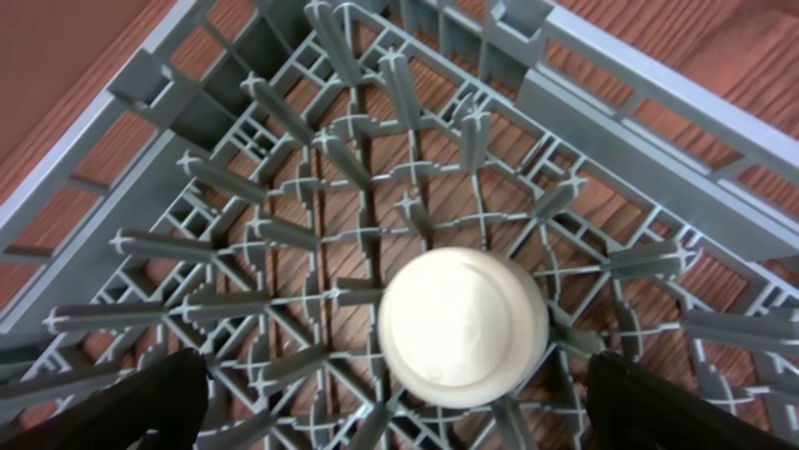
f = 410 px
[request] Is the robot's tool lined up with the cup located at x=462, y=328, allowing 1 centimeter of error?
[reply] No
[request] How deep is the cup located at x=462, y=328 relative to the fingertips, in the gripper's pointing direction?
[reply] 1.4 inches
